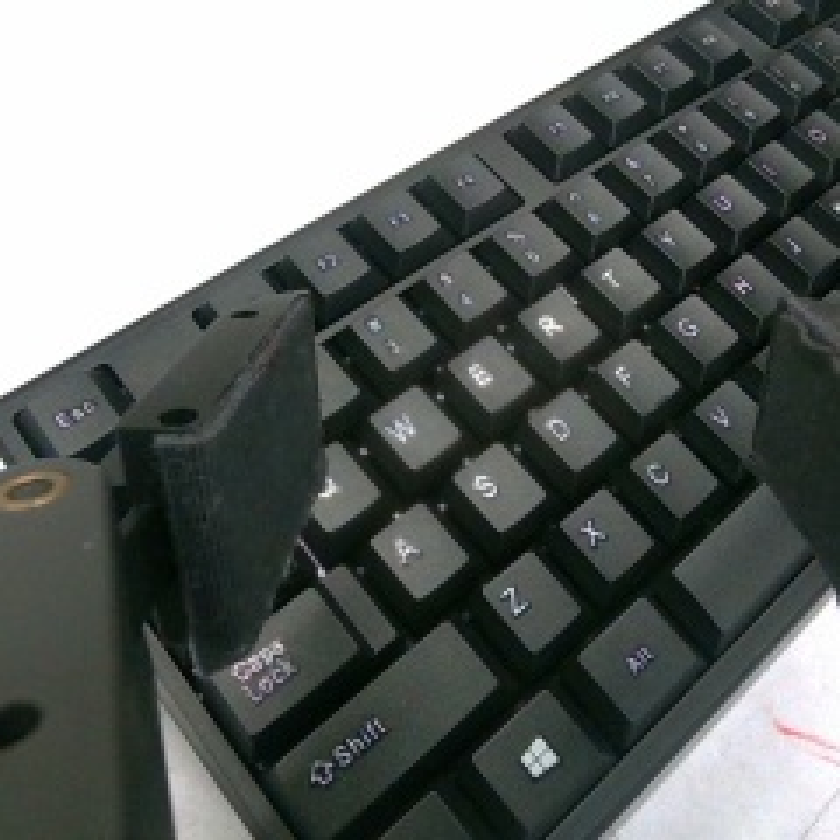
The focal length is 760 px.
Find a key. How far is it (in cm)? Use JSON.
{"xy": [383, 740], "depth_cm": 12.0}
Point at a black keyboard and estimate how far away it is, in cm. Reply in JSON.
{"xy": [554, 579], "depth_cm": 13.5}
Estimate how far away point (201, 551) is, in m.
0.077
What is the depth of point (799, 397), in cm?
9.5
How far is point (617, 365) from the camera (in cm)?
15.4
